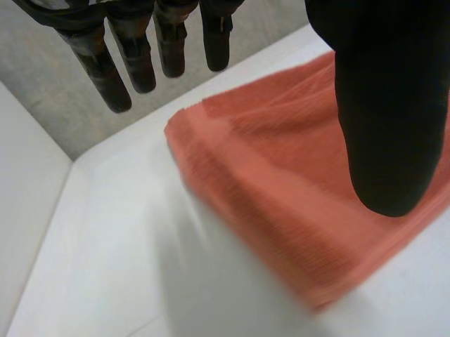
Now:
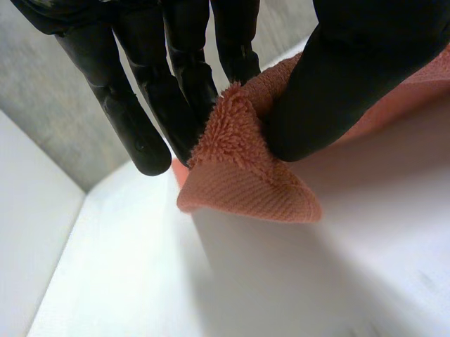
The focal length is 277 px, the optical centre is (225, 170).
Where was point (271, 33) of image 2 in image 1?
[263, 23]
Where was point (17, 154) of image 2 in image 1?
[8, 115]
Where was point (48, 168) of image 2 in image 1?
[36, 133]
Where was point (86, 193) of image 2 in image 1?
[73, 161]
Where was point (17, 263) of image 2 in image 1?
[15, 216]
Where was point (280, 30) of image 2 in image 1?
[271, 21]
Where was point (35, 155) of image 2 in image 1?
[24, 119]
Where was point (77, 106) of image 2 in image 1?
[69, 74]
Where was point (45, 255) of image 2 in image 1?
[38, 212]
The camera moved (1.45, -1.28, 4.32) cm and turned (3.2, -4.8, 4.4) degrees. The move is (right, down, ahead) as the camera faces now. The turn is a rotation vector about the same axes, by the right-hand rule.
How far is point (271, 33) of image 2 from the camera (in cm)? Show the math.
Match in image 1: (263, 23)
Lens distortion: small
Without the rotation = (263, 23) rotated by (-3.2, 4.8, -4.4) degrees = (275, 37)
Shift in x = 275 - 271 = 4 px, too small to triangulate
Depth by eye ≈ 63.1 cm
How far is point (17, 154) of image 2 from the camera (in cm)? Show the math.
Match in image 1: (8, 115)
Lens distortion: small
Without the rotation = (8, 115) rotated by (-3.2, 4.8, -4.4) degrees = (42, 148)
Shift in x = 42 - 17 = 25 px
Pixels from centre = 42 - 225 = -183 px
Depth = (focal length * move right - pixels from centre * move ahead) / shift = (277 * 1.45 - (-183) * 4.32) / 25 = (401.65 - (-790.56)) / 25 = 1192.21 / 25 = 47.7 cm
